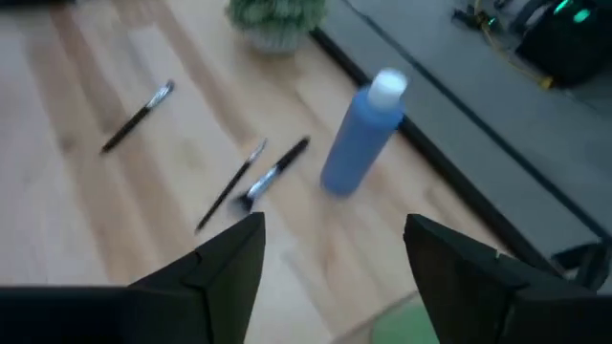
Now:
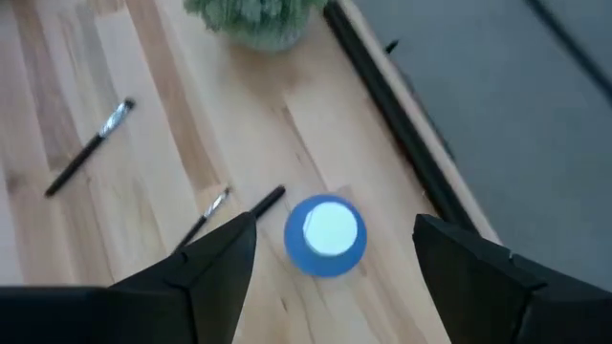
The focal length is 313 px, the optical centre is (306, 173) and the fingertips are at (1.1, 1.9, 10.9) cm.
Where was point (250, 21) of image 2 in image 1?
[278, 18]
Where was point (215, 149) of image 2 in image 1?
[246, 117]
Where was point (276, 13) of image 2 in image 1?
[297, 15]
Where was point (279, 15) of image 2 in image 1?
[298, 17]
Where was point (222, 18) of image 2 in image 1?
[257, 16]
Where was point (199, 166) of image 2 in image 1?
[237, 127]
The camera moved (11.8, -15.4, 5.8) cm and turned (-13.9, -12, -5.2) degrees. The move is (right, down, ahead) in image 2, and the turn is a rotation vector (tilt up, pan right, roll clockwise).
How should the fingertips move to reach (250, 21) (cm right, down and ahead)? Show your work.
Match in image 1: (278, 18)
Lens distortion: small
With the camera's turn undone = (278, 18) rotated by (13.9, 12, 5.2) degrees = (366, -93)
Shift in x = 366 - 250 = 116 px
Pixels from centre = 366 - 306 = 60 px
Depth = (focal length * move right - pixels from centre * move ahead) / shift = (313 * 11.8 - 60 * 5.8) / 116 = (3693.4 - 348) / 116 = 3345.4 / 116 = 28.8 cm
Right of the camera = (x - centre x) * depth / focal length = (250 - 306) * 28.8 / 313 = -5.2 cm
Down from the camera = (y - centre y) * depth / focal length = (21 - 173) * 28.8 / 313 = -14.0 cm
Offset = (right, down, depth) - fingertips = (-5.2, -14.0, 28.8) - (1.1, 1.9, 10.9) = (-6.3, -15.9, 17.9) cm
If I closed now, would that point be between the fingertips? no
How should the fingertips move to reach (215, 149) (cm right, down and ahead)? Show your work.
Match in image 1: (246, 117)
Lens distortion: small
With the camera's turn undone = (246, 117) rotated by (13.9, 12, 5.2) degrees = (320, 32)
Shift in y = 32 - 149 = -117 px
Pixels from centre = 32 - 173 = -141 px
Depth = (focal length * move down - pixels from centre * move ahead) / shift = (313 * (-15.4) - (-141) * 5.8) / (-117) = (-4820.2 - (-817.8)) / (-117) = -4002.4 / (-117) = 34.2 cm
Right of the camera = (x - centre x) * depth / focal length = (215 - 306) * 34.2 / 313 = -9.9 cm
Down from the camera = (y - centre y) * depth / focal length = (149 - 173) * 34.2 / 313 = -2.6 cm
Offset = (right, down, depth) - fingertips = (-9.9, -2.6, 34.2) - (1.1, 1.9, 10.9) = (-11.0, -4.5, 23.3) cm
If I closed now, would that point be between the fingertips? no
